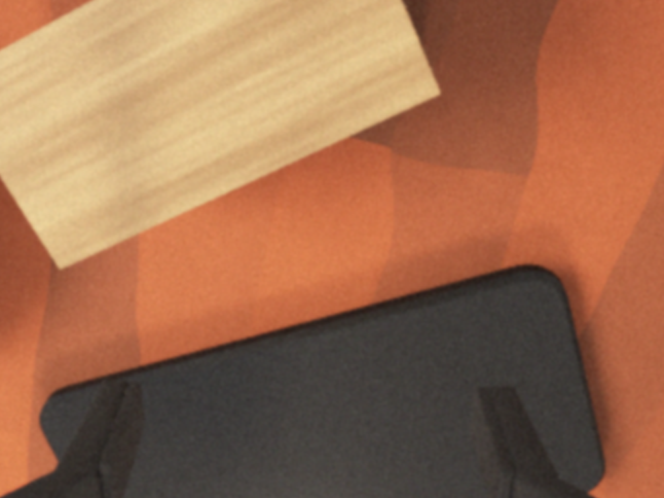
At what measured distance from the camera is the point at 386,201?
22.6 cm

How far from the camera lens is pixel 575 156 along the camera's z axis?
220mm

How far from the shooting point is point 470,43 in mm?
211

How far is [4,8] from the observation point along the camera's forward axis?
8.32 inches

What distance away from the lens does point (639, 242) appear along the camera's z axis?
22.7 cm

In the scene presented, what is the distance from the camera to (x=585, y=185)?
0.22 m
